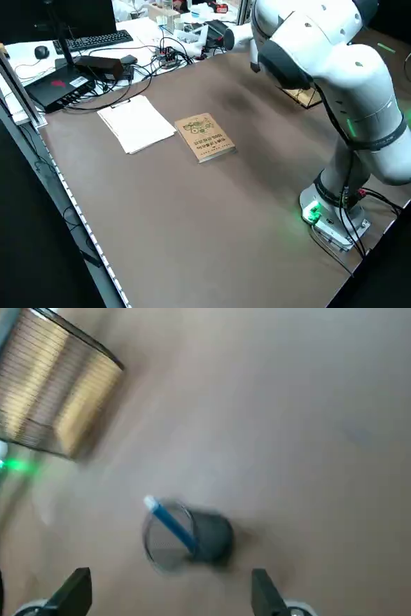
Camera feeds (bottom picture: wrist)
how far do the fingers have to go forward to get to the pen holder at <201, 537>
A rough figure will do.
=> 19 cm
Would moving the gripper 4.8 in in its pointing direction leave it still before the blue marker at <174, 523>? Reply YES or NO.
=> YES
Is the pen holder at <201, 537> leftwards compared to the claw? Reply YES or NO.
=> NO
